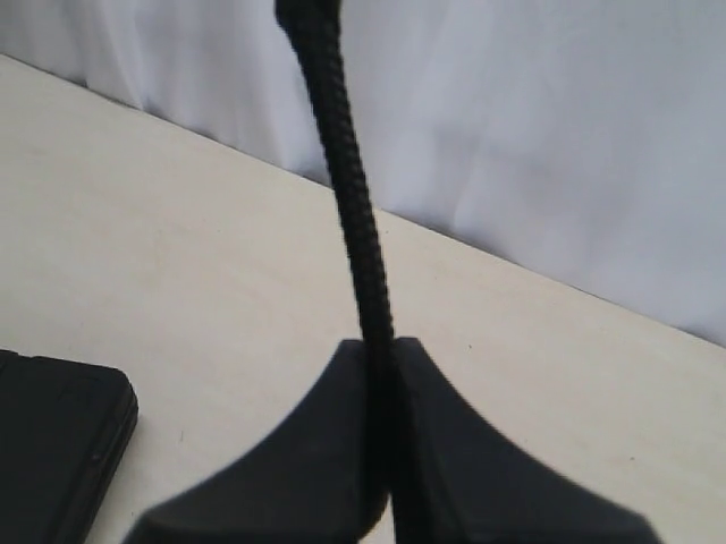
Which of the surface at (563,484) and the surface at (49,445) is at the greater distance from the camera?
the surface at (49,445)
I want to know how far the surface at (216,443) is from the camera.
approximately 40.5 cm
How far does the camera sit from the surface at (684,133)?
approximately 44.0 cm
Could you estimate how far the surface at (642,441) is from the camera?
approximately 46.1 cm
